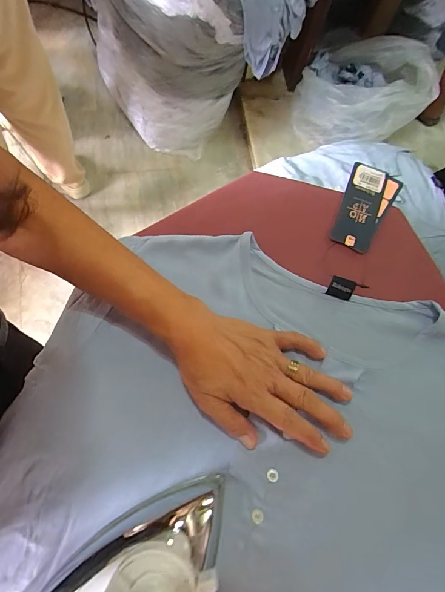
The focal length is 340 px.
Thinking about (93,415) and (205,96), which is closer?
(93,415)

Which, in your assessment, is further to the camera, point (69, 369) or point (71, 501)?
point (69, 369)

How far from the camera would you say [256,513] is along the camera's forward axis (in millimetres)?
294

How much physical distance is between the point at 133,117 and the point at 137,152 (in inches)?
4.85

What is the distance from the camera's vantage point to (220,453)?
12.28 inches

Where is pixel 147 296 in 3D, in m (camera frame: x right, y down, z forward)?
(-0.066, 0.000, 0.303)

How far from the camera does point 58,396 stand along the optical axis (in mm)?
326

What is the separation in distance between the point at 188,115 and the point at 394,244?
44.40 inches

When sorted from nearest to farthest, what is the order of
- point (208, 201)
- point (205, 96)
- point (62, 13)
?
point (208, 201) → point (205, 96) → point (62, 13)

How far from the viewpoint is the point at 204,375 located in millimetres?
299

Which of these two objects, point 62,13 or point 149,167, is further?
point 62,13

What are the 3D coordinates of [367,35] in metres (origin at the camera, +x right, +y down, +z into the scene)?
(0.633, -1.138, 1.502)

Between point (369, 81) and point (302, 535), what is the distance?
1615 millimetres

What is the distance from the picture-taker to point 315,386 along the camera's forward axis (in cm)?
31.8

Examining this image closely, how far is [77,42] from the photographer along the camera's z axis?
4.762 feet

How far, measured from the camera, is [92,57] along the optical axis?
4.590 feet

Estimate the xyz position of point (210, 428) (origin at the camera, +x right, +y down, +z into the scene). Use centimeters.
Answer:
(-1.1, 12.3, 32.1)

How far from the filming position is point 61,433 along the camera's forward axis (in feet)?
1.03

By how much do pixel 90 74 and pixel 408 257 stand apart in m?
1.50

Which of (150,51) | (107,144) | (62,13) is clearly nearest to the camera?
(150,51)

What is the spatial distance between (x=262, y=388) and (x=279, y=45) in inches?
42.87

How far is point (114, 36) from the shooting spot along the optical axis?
1138mm

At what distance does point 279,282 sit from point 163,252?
0.423ft
